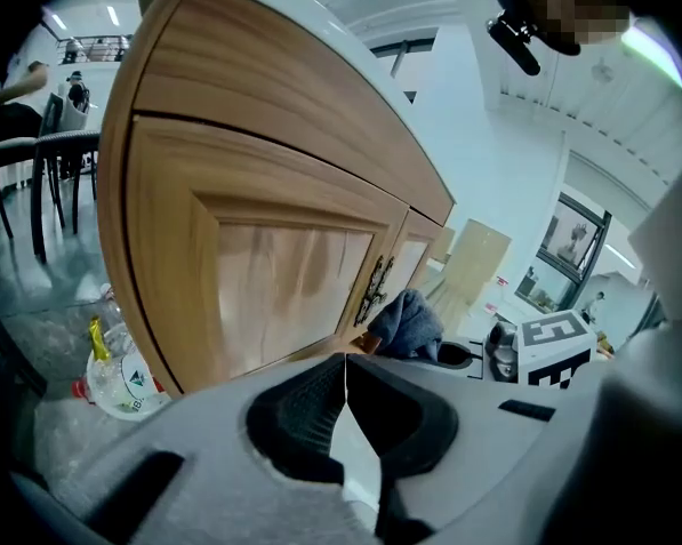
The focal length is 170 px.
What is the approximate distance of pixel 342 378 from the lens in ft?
0.315

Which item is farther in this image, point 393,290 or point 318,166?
point 393,290

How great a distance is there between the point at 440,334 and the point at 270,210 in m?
0.189

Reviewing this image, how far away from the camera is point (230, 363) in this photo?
0.149 metres

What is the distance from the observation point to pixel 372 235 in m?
0.213

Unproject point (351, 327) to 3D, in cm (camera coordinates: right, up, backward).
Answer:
(1.8, -9.9, -30.3)

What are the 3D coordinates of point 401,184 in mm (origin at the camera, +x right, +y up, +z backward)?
(72, 105, -184)

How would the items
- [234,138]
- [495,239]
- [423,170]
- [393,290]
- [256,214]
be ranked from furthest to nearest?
[495,239] > [393,290] > [423,170] > [256,214] > [234,138]

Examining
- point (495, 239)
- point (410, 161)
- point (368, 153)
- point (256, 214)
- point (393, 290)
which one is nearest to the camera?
point (256, 214)

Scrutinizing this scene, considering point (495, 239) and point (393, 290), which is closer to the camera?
point (393, 290)

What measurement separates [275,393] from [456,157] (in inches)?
118.43

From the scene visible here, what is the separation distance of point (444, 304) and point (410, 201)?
1583 millimetres

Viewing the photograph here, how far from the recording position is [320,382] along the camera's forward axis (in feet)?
0.257

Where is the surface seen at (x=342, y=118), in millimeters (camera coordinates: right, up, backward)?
(0, 105, -93)

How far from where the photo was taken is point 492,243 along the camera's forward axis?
173.2 cm

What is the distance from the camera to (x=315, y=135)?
0.091 m

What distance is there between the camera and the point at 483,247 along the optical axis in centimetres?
181.2

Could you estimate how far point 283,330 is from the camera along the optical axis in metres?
0.188

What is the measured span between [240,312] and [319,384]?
0.312 feet

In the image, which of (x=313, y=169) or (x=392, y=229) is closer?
(x=313, y=169)

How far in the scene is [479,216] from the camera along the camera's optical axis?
1858mm

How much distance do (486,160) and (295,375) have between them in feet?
9.797

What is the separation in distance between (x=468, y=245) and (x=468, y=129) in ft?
5.602
